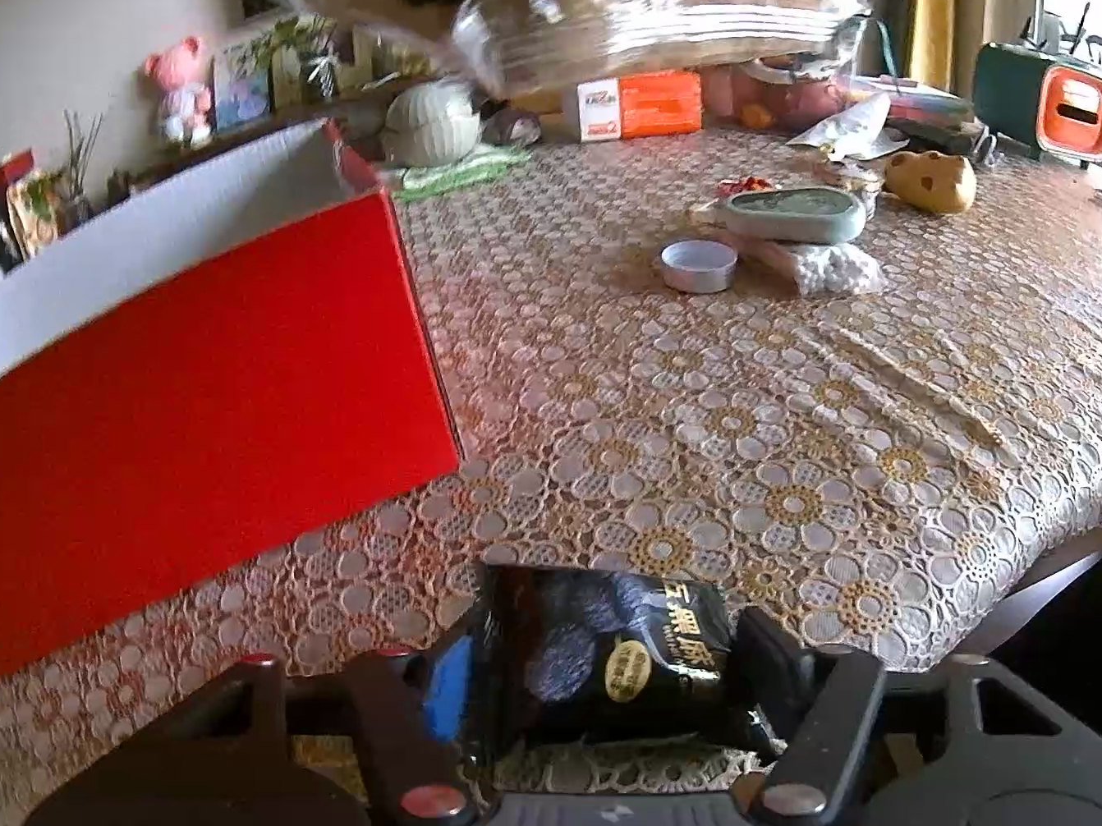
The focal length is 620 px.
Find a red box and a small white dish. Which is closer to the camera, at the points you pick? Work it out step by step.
Red box: at (194, 436), depth ≈ 15.1 cm
Small white dish: at (698, 265), depth ≈ 31.4 cm
Depths: 15.1 < 31.4
Closer to the camera: red box
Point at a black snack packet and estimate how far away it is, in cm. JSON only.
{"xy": [621, 665], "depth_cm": 11.6}
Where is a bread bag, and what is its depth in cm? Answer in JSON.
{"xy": [663, 0], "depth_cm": 7.8}
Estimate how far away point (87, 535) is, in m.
0.15
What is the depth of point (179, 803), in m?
0.05
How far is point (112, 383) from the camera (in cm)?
12.6
